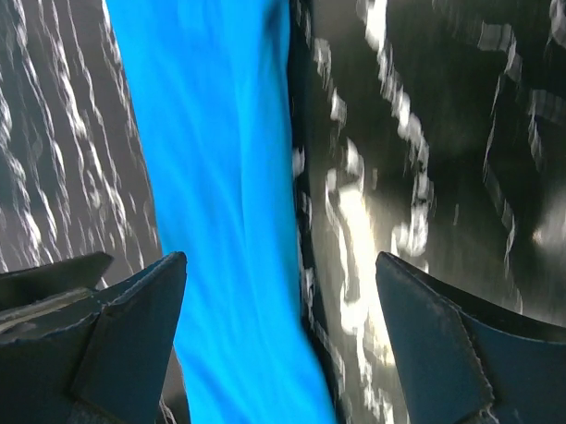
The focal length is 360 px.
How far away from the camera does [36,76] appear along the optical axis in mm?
403

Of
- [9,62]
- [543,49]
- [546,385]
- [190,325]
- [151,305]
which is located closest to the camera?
[546,385]

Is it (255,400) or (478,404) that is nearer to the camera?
(478,404)

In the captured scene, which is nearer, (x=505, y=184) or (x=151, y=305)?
(x=151, y=305)

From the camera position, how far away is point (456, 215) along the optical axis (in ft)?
0.651

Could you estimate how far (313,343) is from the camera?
10.40 inches

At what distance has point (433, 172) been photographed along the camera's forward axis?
20.1cm

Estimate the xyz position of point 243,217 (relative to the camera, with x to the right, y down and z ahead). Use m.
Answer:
(-0.027, 0.004, 0.253)

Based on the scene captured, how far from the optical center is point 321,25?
0.221m

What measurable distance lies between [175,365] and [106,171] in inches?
8.08

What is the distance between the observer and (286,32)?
221 millimetres

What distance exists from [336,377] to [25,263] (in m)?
0.469

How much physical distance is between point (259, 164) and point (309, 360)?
0.138 metres

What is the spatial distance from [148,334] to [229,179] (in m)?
0.160

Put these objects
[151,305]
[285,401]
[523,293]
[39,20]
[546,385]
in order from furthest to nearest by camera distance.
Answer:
[39,20]
[285,401]
[523,293]
[151,305]
[546,385]

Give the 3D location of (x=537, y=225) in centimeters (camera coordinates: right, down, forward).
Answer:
(12.8, 0.7, 17.9)

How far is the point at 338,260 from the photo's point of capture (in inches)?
9.51

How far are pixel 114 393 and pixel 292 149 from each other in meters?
0.186

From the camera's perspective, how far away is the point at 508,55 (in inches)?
6.85

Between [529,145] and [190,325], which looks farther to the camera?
[190,325]

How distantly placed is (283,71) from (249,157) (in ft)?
0.188

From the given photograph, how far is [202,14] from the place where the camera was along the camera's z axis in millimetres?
243

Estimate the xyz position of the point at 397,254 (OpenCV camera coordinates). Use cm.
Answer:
(6.9, 2.6, 22.0)
